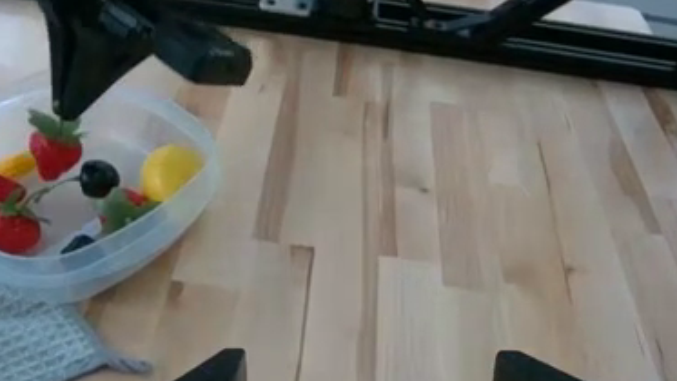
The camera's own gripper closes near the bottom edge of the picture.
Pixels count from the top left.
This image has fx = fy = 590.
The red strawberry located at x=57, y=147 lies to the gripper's left.
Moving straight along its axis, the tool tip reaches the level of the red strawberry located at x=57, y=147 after 28 cm.
